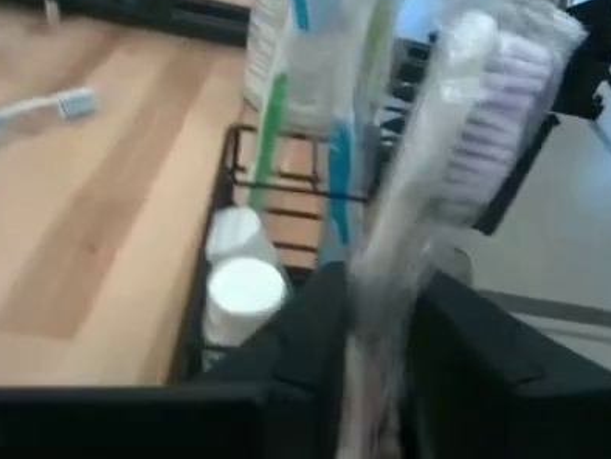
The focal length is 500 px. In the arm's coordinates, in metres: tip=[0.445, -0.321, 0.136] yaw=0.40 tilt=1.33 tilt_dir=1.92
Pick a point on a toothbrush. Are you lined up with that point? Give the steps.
Toothbrush: at (67, 107)
Spot straight below the gripper: (379, 272)
Gap right in the image ≈ -0.182 m
Gap up in the image ≈ 0.253 m
Image right, in the arm's axes = (cos(yaw), sin(yaw)) = (cos(0.40), sin(0.40)) = (0.921, 0.389)
Image up, in the arm's axes = (-sin(yaw), cos(yaw)) = (-0.389, 0.921)
Move = gap right × image right + gap up × image up = -0.182 × (0.921, 0.389) + 0.253 × (-0.389, 0.921) = (-0.266, 0.162) m
Goal = tip + move = (0.445, -0.321) + (-0.266, 0.162) = (0.179, -0.159) m
Length of the move = √((-0.266)² + 0.162²) = 0.311 m
Lined up (within 0.02 m)? 0.311 ≥ 0.02, so no
